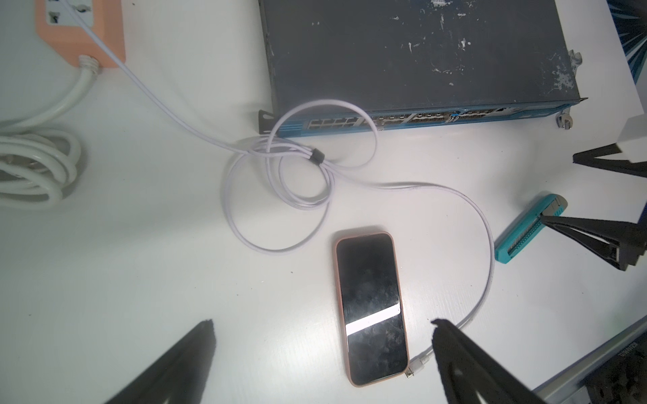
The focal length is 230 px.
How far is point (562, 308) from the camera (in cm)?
33.3
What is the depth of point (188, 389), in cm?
7.9
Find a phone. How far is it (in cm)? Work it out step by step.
Pixel: (374, 331)
Edges: (340, 313), (401, 305)
Apparent size = sqrt((401 - 340)^2 + (313 - 305)^2) = 62 px
Actual size: about 7.2 cm
Distance from the camera = focal length * actual size / apparent size = 230 * 7.2 / 62 = 26.7 cm
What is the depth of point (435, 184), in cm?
30.6
